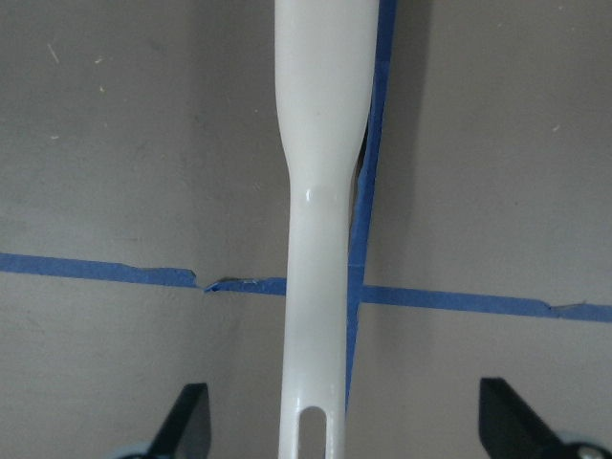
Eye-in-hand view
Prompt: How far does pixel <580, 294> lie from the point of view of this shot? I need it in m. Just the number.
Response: 0.241

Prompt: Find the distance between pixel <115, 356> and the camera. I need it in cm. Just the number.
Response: 24.3

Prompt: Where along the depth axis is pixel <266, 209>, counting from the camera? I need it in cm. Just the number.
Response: 22.8

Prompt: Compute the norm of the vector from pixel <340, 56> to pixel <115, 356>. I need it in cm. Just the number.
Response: 19.5

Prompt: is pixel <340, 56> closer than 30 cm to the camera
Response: yes

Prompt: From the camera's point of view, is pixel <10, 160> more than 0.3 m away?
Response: no

